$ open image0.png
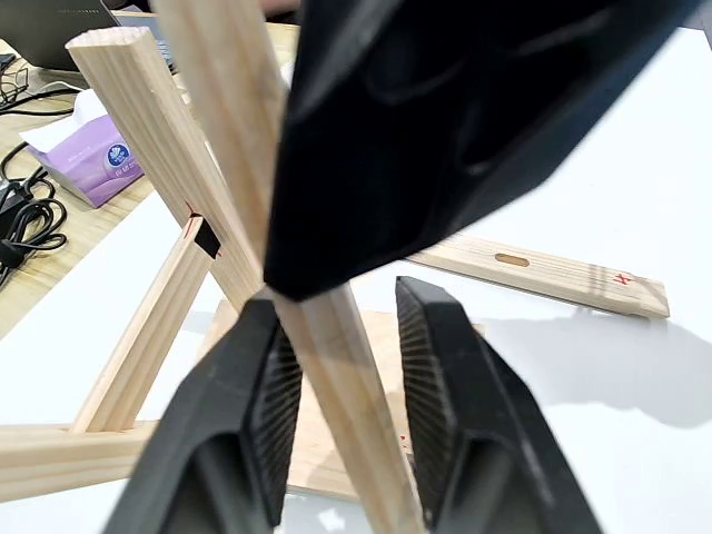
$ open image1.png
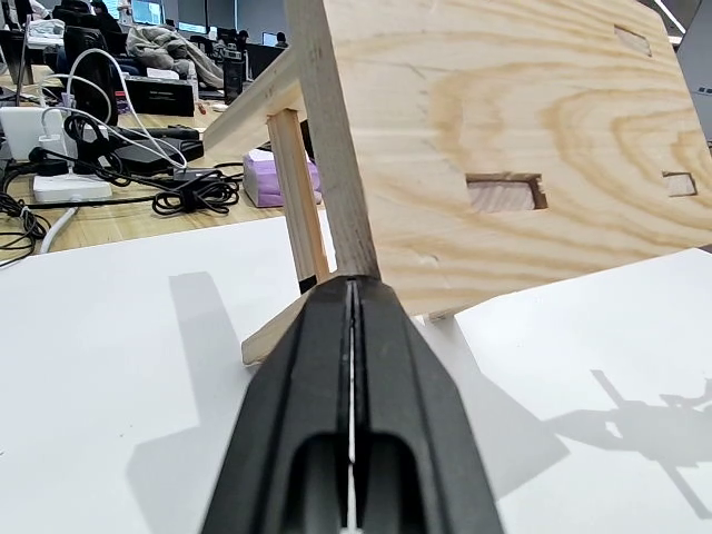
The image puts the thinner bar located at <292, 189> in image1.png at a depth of 19.4 cm.
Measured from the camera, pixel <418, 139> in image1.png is 11.2 cm away.
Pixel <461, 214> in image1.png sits 11.5 cm from the camera.
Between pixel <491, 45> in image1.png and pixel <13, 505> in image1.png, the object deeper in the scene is pixel <13, 505> in image1.png.
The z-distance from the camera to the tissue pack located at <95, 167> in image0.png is 41.9 cm.
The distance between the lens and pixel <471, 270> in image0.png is 33.7 cm.
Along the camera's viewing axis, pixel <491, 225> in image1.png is 12.1 cm out.
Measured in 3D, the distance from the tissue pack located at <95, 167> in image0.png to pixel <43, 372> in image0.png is 24.8 cm.
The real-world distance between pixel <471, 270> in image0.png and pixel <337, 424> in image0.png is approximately 28.4 cm.
